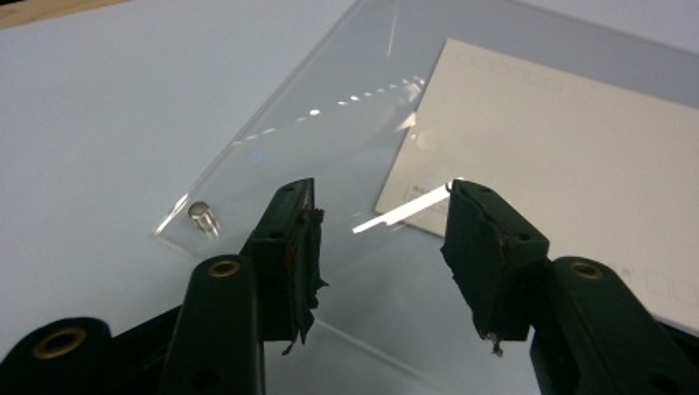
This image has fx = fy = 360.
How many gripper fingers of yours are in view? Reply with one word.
Two
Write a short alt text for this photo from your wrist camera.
Two dark gripper fingers with worn pads reach over a clear plastic panel on a pale surface.
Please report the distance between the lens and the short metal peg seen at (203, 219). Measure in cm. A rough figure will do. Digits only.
15
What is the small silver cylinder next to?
It is next to the corner of the clear plastic panel.
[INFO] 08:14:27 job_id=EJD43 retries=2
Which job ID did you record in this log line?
The job ID is EJD43.
